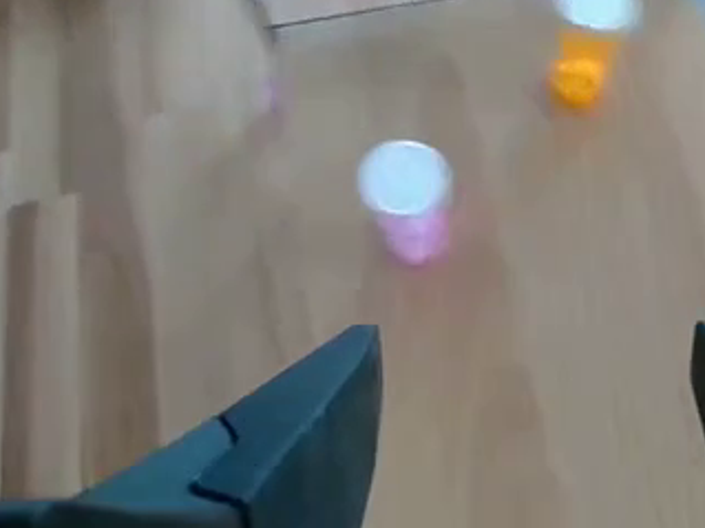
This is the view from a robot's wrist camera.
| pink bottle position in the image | (403,193) |
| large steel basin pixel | not found |
